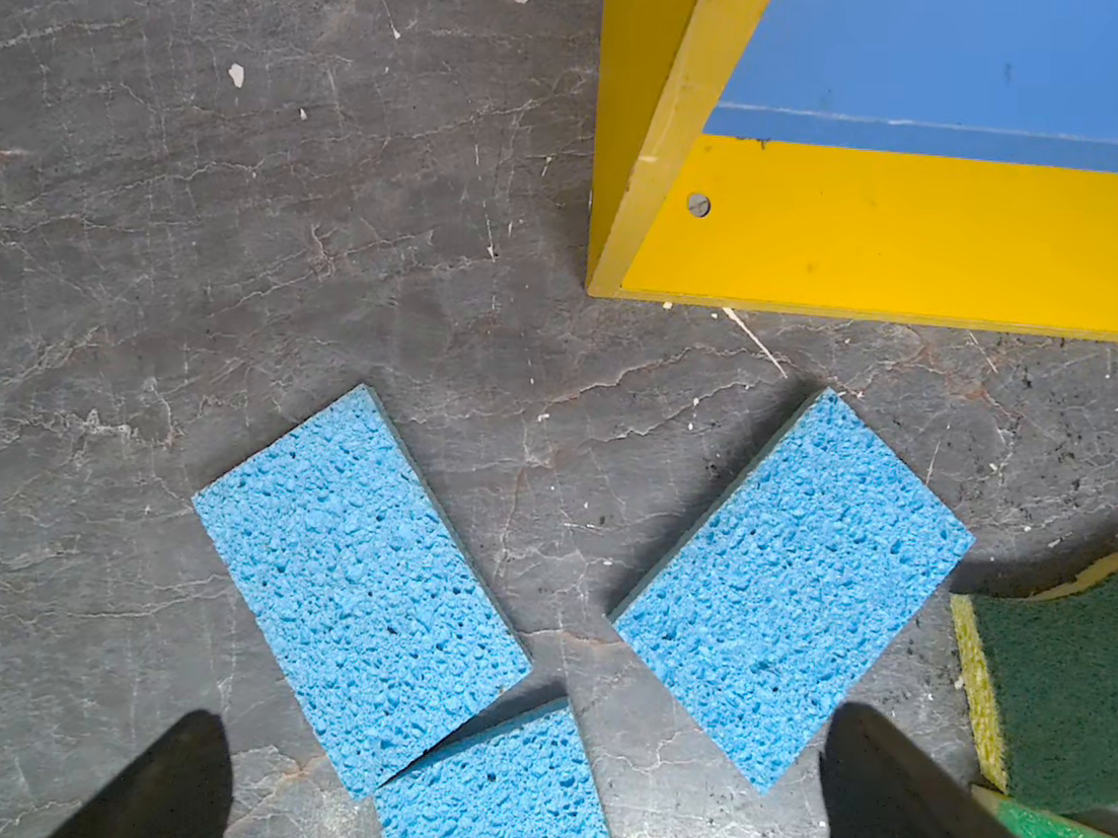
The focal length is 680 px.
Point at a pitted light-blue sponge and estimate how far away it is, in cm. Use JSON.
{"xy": [791, 587], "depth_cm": 25.2}
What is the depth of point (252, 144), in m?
0.293
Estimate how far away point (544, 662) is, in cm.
26.1
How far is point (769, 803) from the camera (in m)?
0.255
